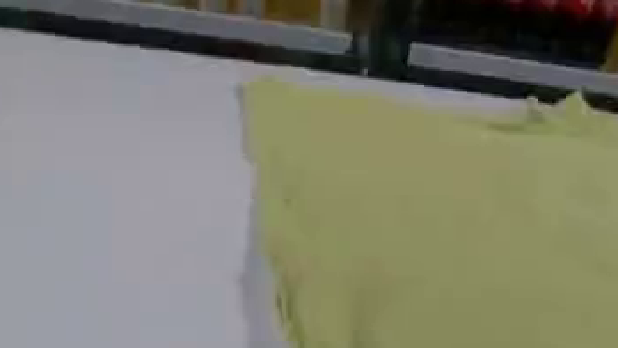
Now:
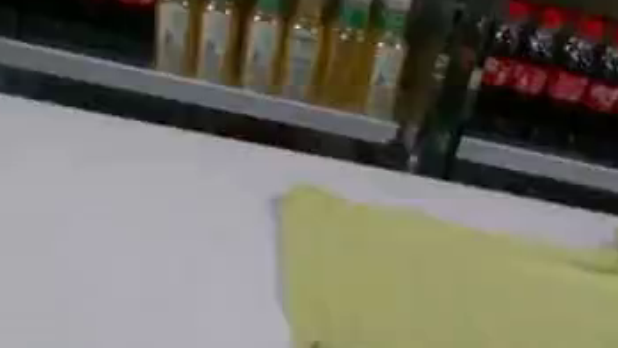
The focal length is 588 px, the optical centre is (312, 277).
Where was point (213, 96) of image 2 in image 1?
[169, 18]
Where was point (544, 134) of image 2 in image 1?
[493, 35]
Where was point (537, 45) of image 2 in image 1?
out of view
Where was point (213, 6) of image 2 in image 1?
out of view
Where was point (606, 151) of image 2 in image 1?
[553, 49]
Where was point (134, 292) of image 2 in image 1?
[109, 178]
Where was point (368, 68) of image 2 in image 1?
out of view
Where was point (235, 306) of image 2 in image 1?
[191, 185]
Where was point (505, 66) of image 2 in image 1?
out of view
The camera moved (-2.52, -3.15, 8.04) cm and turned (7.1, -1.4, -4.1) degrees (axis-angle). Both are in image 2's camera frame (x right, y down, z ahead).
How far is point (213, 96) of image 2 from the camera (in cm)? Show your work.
In image 1: (169, 18)
Lens distortion: small
With the camera's turn undone = (169, 18) rotated by (-7.1, 1.4, 4.1) degrees = (206, 94)
Disparity in x = 206 - 213 = -7 px, too small to triangulate
Depth by eye ≈ 98.2 cm
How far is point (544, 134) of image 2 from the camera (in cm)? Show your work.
In image 1: (493, 35)
Lens distortion: small
With the camera's turn undone = (493, 35) rotated by (-7.1, 1.4, 4.1) degrees = (515, 128)
Disparity in x = 515 - 544 = -29 px
Pixels from centre = 515 - 312 = 203 px
Depth = (focal length × move right - pixels from centre × move ahead) / disparity = (588 × (-2.52) - 203 × 8.04) / (-29) = (-1481.76 - 1632.12) / (-29) = -3113.88 / (-29) = 107.4 cm
